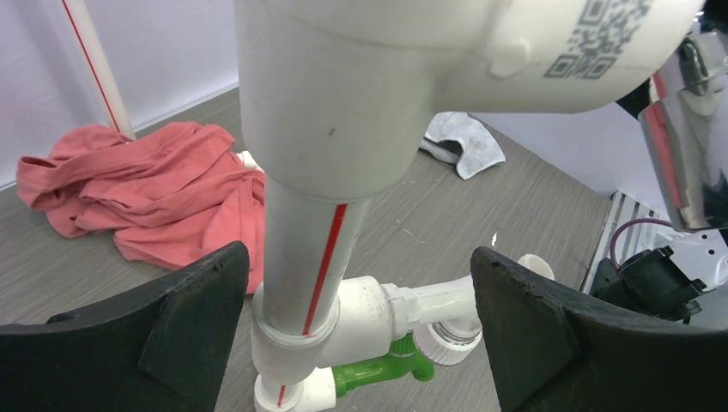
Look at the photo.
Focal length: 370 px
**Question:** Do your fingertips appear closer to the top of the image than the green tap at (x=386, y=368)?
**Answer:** Yes.

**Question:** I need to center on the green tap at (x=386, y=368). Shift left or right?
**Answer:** Right.

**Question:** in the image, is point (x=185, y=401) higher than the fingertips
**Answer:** No.

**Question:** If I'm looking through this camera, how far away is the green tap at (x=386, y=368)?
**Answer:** Approximately 29.2 cm.

